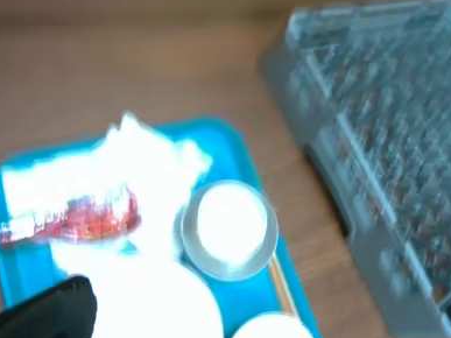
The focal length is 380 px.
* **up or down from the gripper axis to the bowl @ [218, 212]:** down
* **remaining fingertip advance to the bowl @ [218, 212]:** 0.268 m
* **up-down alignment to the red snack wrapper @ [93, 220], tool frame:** 0.165 m down
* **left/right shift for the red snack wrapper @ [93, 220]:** 0.200 m to the left
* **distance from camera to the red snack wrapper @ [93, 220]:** 0.409 m
